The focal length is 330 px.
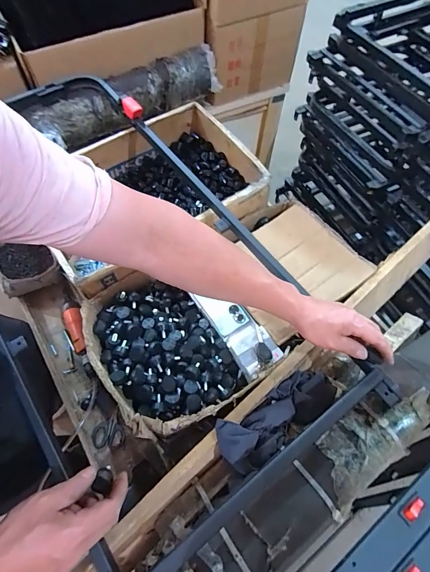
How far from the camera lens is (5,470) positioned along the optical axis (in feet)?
1.933

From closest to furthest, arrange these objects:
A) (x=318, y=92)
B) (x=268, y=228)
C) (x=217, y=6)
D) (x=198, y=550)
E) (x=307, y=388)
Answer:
(x=198, y=550) → (x=307, y=388) → (x=268, y=228) → (x=217, y=6) → (x=318, y=92)

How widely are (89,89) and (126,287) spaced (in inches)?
23.20

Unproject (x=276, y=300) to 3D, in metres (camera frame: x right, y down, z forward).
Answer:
(0.090, 0.022, 0.492)

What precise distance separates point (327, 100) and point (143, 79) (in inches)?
29.37

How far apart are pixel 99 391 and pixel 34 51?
88.3 centimetres

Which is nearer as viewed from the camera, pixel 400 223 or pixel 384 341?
pixel 384 341

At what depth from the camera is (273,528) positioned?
0.462 meters

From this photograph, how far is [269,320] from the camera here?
70.4 cm

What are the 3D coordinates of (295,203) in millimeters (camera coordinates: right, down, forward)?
(194, -200, 806)

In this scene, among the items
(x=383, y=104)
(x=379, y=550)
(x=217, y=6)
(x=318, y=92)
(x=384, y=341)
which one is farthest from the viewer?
(x=318, y=92)

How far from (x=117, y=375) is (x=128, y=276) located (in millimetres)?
207

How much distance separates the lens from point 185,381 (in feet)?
2.101

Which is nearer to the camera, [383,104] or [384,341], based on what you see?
[384,341]

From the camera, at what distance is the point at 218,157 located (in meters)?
0.936

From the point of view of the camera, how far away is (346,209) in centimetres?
141.1

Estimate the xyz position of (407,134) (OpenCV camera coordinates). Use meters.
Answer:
(0.585, -0.462, 1.012)

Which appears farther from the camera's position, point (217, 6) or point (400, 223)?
point (400, 223)

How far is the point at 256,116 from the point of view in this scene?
1459mm

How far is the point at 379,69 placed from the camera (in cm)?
109.4

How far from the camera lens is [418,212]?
1117 millimetres

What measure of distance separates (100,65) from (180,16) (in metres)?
0.282

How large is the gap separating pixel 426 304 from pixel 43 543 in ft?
4.203
